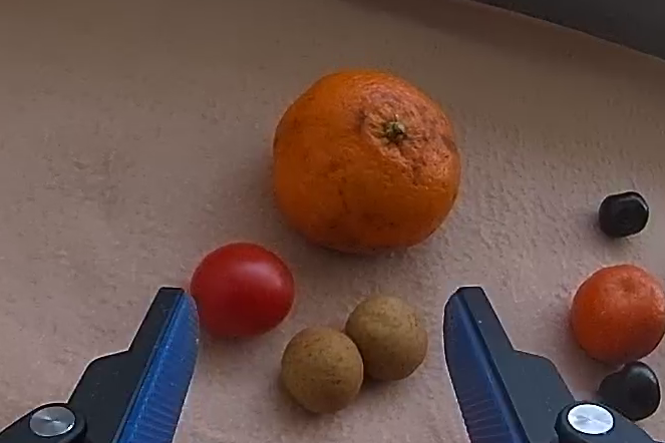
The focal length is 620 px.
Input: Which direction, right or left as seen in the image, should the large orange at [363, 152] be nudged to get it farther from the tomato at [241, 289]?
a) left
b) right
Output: b
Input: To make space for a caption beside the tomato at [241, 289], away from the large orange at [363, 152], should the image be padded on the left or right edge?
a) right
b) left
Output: b
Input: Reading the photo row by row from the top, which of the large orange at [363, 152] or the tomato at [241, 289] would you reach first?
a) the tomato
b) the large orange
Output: b
